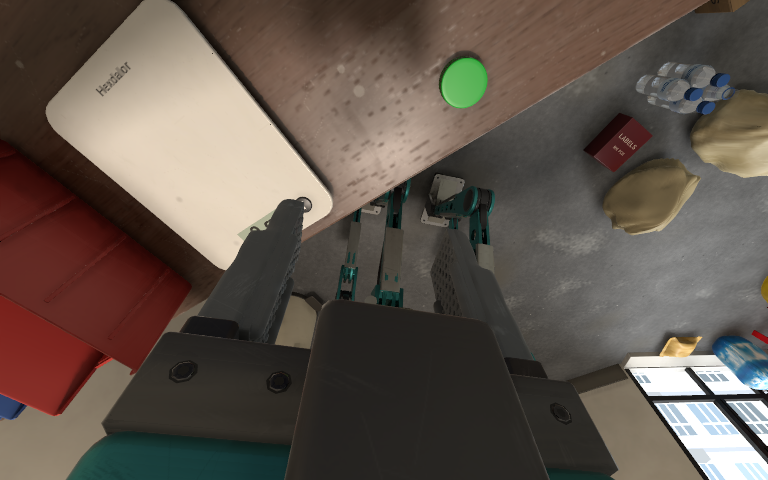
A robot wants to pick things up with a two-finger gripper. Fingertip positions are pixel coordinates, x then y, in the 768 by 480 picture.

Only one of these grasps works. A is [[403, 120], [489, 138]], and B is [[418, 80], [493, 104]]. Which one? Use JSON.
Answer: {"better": "B", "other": "misses"}

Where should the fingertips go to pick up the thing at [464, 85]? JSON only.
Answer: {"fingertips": [[440, 113], [483, 46]]}

